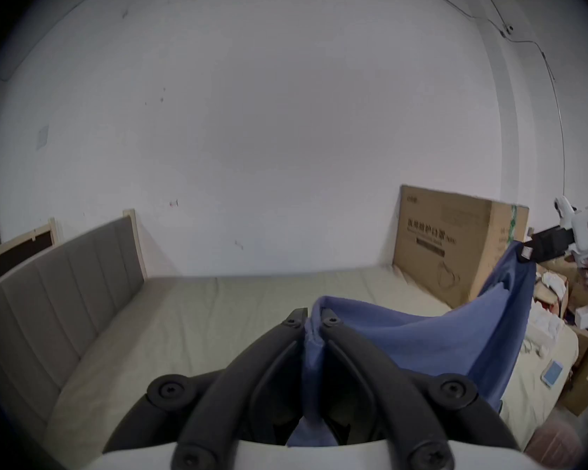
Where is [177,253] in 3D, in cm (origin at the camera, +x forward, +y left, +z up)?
(97.2, 63.1, -10.4)

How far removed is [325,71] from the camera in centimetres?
81.0

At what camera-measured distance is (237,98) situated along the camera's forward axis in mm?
804

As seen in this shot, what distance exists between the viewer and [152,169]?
2.731ft

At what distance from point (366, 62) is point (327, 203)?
2.908 feet

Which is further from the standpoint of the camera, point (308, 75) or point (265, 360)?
point (308, 75)

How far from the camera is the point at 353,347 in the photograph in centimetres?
7.0

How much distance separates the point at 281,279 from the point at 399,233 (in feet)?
2.49

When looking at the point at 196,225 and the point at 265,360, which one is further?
the point at 196,225

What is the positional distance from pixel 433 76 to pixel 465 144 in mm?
565

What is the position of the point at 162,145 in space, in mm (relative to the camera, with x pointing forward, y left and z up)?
(808, 678, 439)

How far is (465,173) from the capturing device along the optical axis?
1.08 metres

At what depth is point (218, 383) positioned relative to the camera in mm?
51

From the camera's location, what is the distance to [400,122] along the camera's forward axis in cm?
93.9

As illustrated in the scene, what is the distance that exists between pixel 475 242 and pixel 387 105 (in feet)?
2.86

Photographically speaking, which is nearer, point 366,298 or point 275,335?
point 275,335

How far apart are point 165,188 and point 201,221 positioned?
0.852 feet

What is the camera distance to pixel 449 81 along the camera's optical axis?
0.86 m

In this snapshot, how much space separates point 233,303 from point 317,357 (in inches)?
31.40

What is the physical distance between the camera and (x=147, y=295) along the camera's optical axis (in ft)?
2.56

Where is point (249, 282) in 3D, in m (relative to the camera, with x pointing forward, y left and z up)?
(0.973, 0.223, -0.238)
